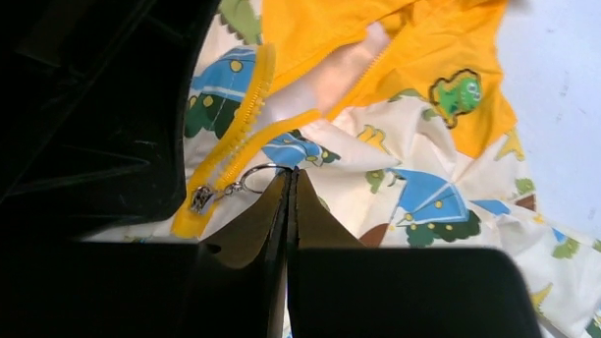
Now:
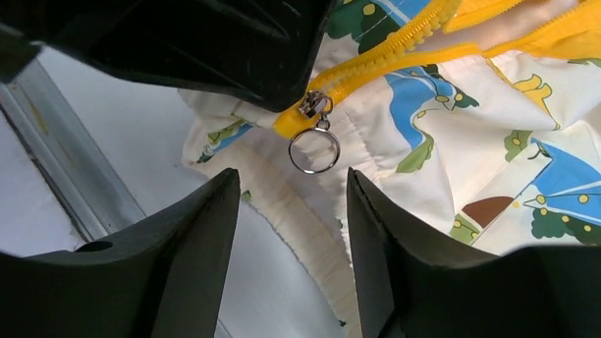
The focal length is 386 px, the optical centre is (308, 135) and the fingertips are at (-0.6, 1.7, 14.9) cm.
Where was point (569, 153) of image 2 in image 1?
[416, 171]
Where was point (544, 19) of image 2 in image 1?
[365, 59]
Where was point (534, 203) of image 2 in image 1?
[405, 222]
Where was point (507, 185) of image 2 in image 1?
[379, 214]
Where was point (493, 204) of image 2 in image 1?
[375, 234]
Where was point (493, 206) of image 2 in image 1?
[375, 236]
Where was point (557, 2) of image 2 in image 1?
[370, 40]
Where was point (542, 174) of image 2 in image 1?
[403, 195]
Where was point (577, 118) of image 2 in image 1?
[412, 141]
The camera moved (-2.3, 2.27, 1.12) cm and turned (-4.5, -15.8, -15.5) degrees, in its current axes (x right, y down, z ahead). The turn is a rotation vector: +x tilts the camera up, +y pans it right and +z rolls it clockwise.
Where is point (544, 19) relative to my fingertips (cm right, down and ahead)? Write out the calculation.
In image 1: (365, 59)
Lens distortion: small, but the parallax is too slight for a reliable depth
Depth ≈ 29.0 cm
Right of the camera ≈ 18.0 cm
Down from the camera ≈ -8.9 cm
Offset = (right, down, depth) - fingertips = (18.0, -8.9, 29.0) - (-0.6, 1.7, 14.9) = (18.6, -10.6, 14.1) cm
Between the fingers? no
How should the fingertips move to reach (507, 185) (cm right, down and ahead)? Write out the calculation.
In image 1: (379, 214)
Lens distortion: small
Corrected for the turn = (379, 214) rotated by (4.5, 15.8, 15.5) degrees = (472, 221)
Disparity in y = 221 - 185 = 36 px
Pixels from centre = 221 - 135 = 86 px
Depth = (focal length × move down - pixels from centre × move ahead) / disparity = (386 × 2.27 - 86 × 1.12) / 36 = (876.22 - 96.32) / 36 = 779.9 / 36 = 21.7 cm
Right of the camera = (x - centre x) × depth / focal length = (507 - 308) × 21.7 / 386 = 11.2 cm
Down from the camera = (y - centre y) × depth / focal length = (185 - 135) × 21.7 / 386 = 2.8 cm
Offset = (right, down, depth) - fingertips = (11.2, 2.8, 21.7) - (-0.6, 1.7, 14.9) = (11.8, 1.1, 6.8) cm
Between the fingers? no
